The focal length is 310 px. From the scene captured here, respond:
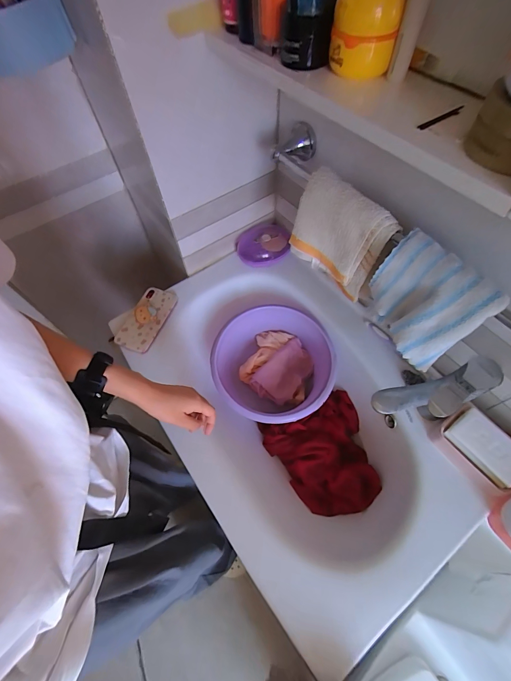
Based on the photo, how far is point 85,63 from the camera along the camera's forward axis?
0.506m

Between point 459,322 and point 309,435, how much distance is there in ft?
1.206

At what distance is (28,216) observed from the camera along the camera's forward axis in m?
0.683

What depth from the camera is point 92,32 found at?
437 mm

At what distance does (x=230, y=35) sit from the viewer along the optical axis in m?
0.405

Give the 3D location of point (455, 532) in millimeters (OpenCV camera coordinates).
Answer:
(302, 290, 457)

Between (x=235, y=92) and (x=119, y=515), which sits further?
(x=235, y=92)

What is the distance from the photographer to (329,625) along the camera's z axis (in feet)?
1.371

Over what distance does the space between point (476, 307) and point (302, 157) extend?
1.309ft

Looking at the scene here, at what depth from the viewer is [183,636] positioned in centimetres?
98.7

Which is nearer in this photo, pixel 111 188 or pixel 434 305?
pixel 434 305

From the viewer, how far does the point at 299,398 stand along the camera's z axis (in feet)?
2.194

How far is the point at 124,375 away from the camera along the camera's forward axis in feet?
1.366

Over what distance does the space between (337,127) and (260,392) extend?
19.22 inches

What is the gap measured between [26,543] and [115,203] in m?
0.802

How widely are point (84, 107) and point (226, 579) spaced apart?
4.633 ft

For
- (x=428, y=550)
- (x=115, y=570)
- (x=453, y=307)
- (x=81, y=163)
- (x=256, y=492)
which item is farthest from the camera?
(x=81, y=163)

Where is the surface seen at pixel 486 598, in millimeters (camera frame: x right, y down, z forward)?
(478, 534, 623)

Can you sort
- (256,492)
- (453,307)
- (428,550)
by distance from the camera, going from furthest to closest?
(256,492), (428,550), (453,307)

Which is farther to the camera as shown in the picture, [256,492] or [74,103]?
[74,103]

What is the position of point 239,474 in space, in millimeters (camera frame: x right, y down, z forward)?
(-29, 251, 569)

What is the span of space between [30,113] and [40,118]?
0.017m

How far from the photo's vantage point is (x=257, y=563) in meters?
0.459
